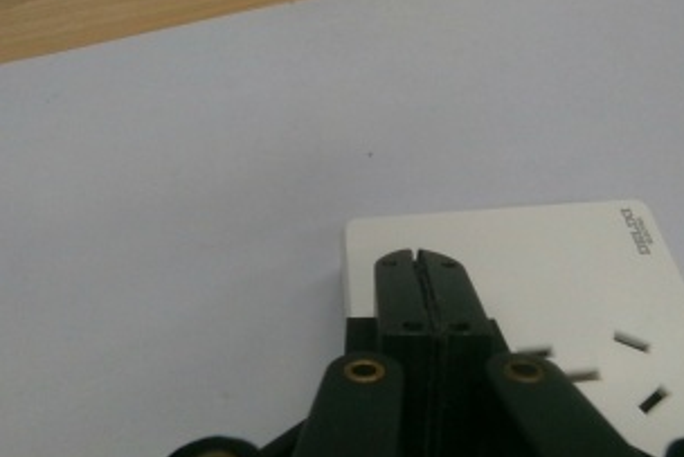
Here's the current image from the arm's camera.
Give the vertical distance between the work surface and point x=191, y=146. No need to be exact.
0 cm.
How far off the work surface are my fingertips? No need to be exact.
3 cm.
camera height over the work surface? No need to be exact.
13 cm.
